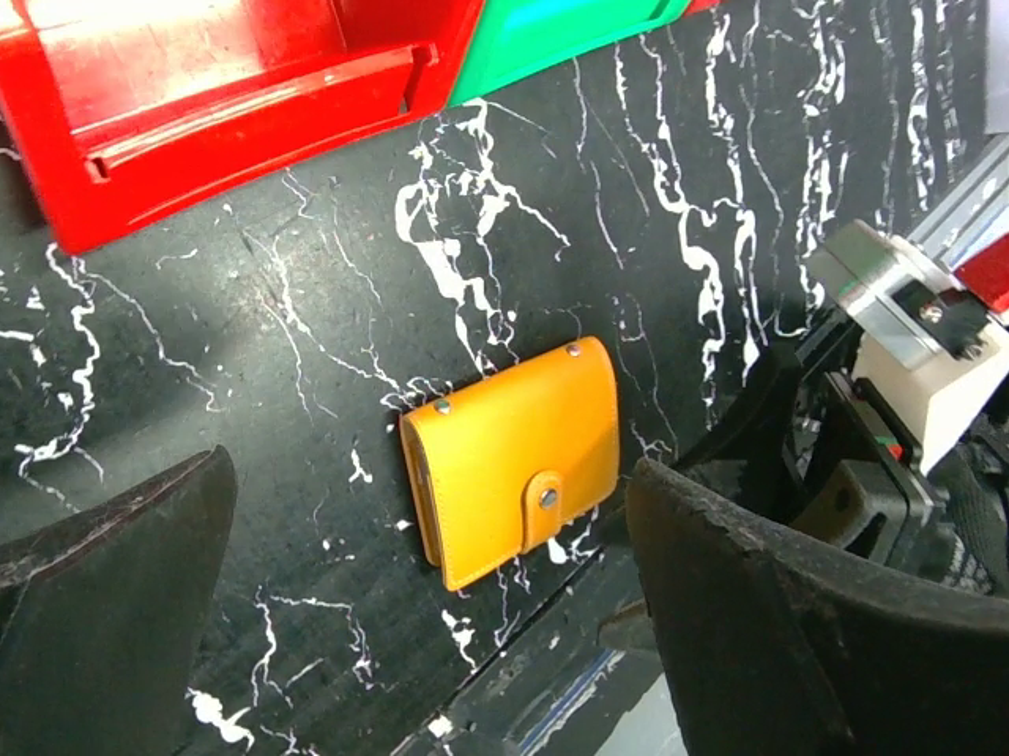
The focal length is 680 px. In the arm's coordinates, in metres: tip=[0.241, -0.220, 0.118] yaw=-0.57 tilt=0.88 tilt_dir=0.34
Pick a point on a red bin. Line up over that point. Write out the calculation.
Red bin: pixel (156, 85)
Going straight down, the gripper lands at: (248, 384)
Gap right in the picture ≈ -0.023 m
Gap up in the picture ≈ 0.090 m
Picture right, in the arm's axes = (cos(yaw), sin(yaw)) = (cos(-0.57), sin(-0.57)) = (0.842, -0.540)
Picture up, in the arm's axes = (-sin(yaw), cos(yaw)) = (0.540, 0.842)
Move = gap right · picture right + gap up · picture up = -0.023 · (0.842, -0.540) + 0.090 · (0.540, 0.842) = (0.029, 0.088) m
Target = tip + move = (0.241, -0.220) + (0.029, 0.088) = (0.270, -0.132) m
Distance to move = √(0.029² + 0.088²) = 0.093 m
Lined up before moving (within 0.02 m)? 0.093 ≥ 0.02, so no
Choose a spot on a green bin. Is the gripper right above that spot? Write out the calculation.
Green bin: pixel (533, 32)
Going straight down, the gripper lands at: (248, 384)
Gap right in the picture ≈ 0.079 m
Gap up in the picture ≈ 0.111 m
Picture right, in the arm's axes = (cos(yaw), sin(yaw)) = (cos(-0.57), sin(-0.57)) = (0.842, -0.540)
Picture up, in the arm's axes = (-sin(yaw), cos(yaw)) = (0.540, 0.842)
Move = gap right · picture right + gap up · picture up = 0.079 · (0.842, -0.540) + 0.111 · (0.540, 0.842) = (0.126, 0.051) m
Target = tip + move = (0.241, -0.220) + (0.126, 0.051) = (0.367, -0.169) m
Distance to move = √(0.126² + 0.051²) = 0.136 m
Lined up (within 0.02 m)? 0.136 ≥ 0.02, so no
